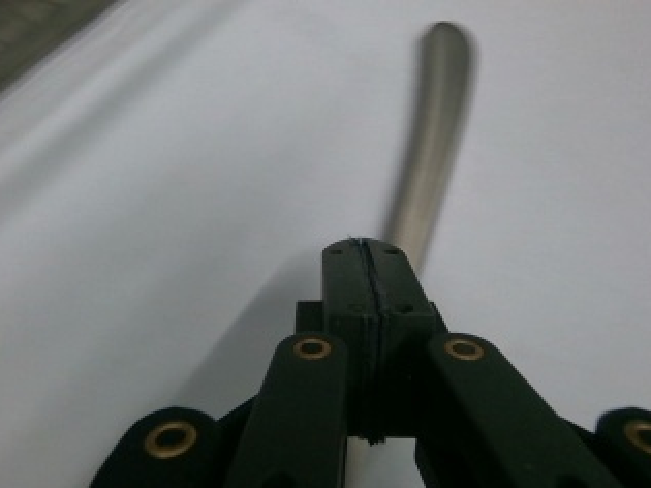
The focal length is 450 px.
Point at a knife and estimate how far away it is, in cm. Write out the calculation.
Location: (426, 156)
Endpoints: (411, 143), (457, 152)
Size in the image = sqrt((457 - 411)**2 + (152 - 143)**2) = 47 px
Real size ~ 1.5 cm
Depth = focal length * real size / size in the image = 450 * 1.5 / 47 = 14.4 cm
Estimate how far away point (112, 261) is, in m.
0.119
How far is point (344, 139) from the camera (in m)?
0.139
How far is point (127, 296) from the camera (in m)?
0.116
